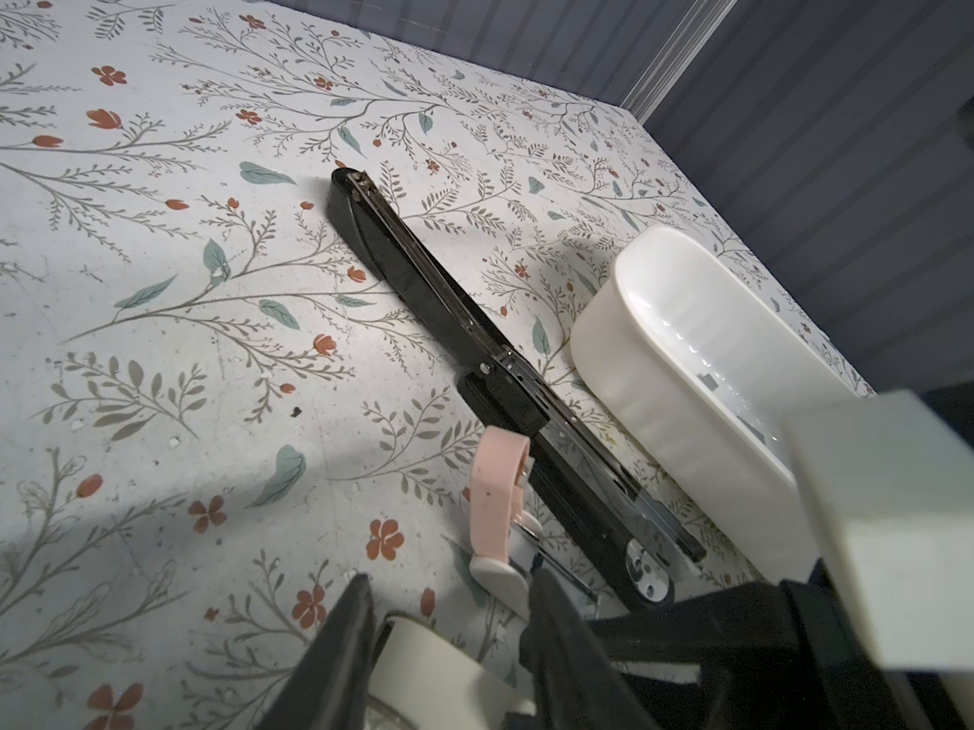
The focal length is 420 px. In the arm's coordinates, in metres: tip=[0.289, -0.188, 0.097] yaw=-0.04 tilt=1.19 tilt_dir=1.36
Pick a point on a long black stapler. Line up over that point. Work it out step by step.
Long black stapler: pixel (409, 258)
Spot straight below the gripper: (351, 648)
Offset right in the picture ≈ 0.000 m
Offset up in the picture ≈ 0.171 m
Picture right, in the arm's axes = (cos(yaw), sin(yaw)) = (cos(-0.04), sin(-0.04)) = (0.999, -0.040)
Picture up, in the arm's axes = (-sin(yaw), cos(yaw)) = (0.040, 0.999)
Move = offset right * picture right + offset up * picture up = 0.000 * (0.999, -0.040) + 0.171 * (0.040, 0.999) = (0.007, 0.171) m
Goal = tip + move = (0.289, -0.188) + (0.007, 0.171) = (0.296, -0.017) m
Length of the move = sqrt(0.007^2 + 0.171^2) = 0.171 m
Already lined up (within 0.02 m)? 0.171 >= 0.02, so no
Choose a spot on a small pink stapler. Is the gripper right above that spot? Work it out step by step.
Small pink stapler: pixel (497, 492)
Spot straight below the gripper: (351, 648)
Offset right in the picture ≈ 0.031 m
Offset up in the picture ≈ 0.037 m
Picture right, in the arm's axes = (cos(yaw), sin(yaw)) = (cos(-0.04), sin(-0.04)) = (0.999, -0.040)
Picture up, in the arm's axes = (-sin(yaw), cos(yaw)) = (0.040, 0.999)
Move = offset right * picture right + offset up * picture up = 0.031 * (0.999, -0.040) + 0.037 * (0.040, 0.999) = (0.032, 0.036) m
Goal = tip + move = (0.289, -0.188) + (0.032, 0.036) = (0.321, -0.152) m
Length of the move = sqrt(0.032^2 + 0.036^2) = 0.048 m
Lined up (within 0.02 m)? 0.048 >= 0.02, so no
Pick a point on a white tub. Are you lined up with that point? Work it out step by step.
White tub: pixel (630, 373)
Spot straight below the gripper: (351, 648)
Offset right in the picture ≈ 0.141 m
Offset up in the picture ≈ 0.132 m
Picture right, in the arm's axes = (cos(yaw), sin(yaw)) = (cos(-0.04), sin(-0.04)) = (0.999, -0.040)
Picture up, in the arm's axes = (-sin(yaw), cos(yaw)) = (0.040, 0.999)
Move = offset right * picture right + offset up * picture up = 0.141 * (0.999, -0.040) + 0.132 * (0.040, 0.999) = (0.146, 0.126) m
Goal = tip + move = (0.289, -0.188) + (0.146, 0.126) = (0.435, -0.062) m
Length of the move = sqrt(0.146^2 + 0.126^2) = 0.193 m
Lined up (within 0.02 m)? 0.193 >= 0.02, so no
